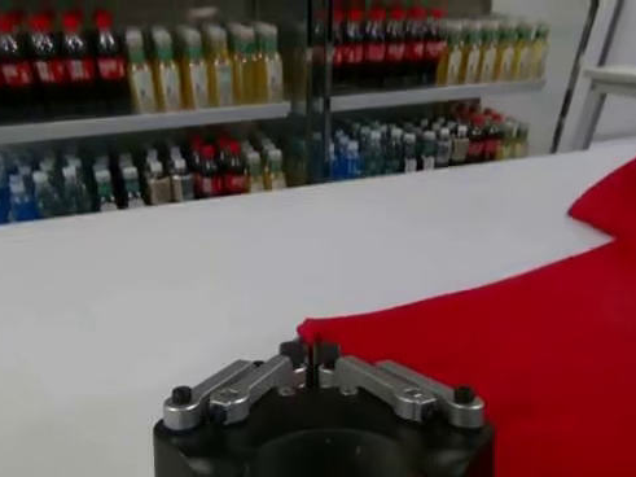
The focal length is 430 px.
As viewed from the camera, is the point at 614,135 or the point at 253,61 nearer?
the point at 253,61

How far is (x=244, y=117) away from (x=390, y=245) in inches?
36.12

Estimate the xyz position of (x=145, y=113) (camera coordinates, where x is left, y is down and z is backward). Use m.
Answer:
(0.457, -0.331, -1.101)

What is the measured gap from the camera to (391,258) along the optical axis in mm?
376

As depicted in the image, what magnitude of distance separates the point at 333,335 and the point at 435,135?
1.393 metres

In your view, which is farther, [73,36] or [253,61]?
[253,61]

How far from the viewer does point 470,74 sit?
1.481 meters

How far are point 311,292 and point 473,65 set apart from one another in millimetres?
1395

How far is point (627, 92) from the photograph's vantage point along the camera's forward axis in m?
1.345

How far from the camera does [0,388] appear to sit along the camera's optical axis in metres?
0.233

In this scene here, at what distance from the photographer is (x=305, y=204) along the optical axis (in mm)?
462

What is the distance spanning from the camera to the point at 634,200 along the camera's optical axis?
1.366 ft

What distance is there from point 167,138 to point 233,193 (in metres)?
0.298

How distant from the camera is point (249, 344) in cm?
27.6

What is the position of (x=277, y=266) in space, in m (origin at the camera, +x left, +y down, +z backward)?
(0.034, 0.023, -0.356)

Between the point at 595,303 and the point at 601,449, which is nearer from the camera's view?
the point at 601,449

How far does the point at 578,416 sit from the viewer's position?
0.231 metres

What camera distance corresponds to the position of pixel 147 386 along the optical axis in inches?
9.48

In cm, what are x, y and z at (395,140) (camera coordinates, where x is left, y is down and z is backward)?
(-25.5, -32.5, -145.4)

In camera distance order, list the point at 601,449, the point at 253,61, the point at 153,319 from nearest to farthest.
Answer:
the point at 601,449 → the point at 153,319 → the point at 253,61

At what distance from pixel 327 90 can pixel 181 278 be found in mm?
953

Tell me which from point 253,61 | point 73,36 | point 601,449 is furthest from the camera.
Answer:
point 253,61

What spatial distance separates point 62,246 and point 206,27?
3.240 ft
